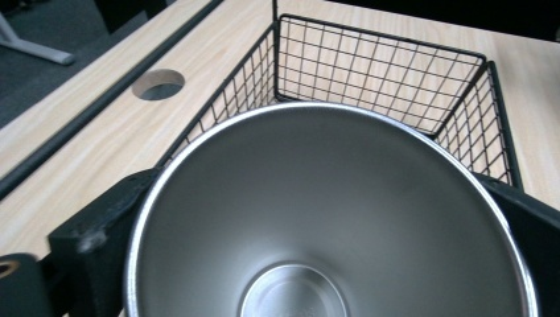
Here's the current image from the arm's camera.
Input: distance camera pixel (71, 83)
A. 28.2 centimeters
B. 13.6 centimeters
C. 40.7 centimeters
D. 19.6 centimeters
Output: A
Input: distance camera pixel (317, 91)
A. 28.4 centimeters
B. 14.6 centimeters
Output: A
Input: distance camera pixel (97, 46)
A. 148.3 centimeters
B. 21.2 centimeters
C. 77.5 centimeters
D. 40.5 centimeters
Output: A
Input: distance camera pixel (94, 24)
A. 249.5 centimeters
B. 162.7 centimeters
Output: B
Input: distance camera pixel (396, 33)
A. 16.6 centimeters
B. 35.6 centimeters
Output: B
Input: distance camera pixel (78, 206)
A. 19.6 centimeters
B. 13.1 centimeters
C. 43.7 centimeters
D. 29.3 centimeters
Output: A
